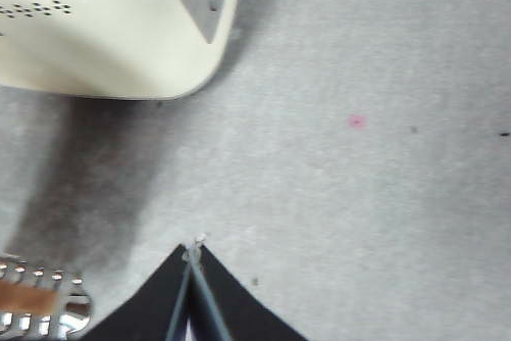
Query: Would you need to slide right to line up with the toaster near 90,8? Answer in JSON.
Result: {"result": false}
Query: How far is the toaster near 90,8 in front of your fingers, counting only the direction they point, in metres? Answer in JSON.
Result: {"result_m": 0.145}
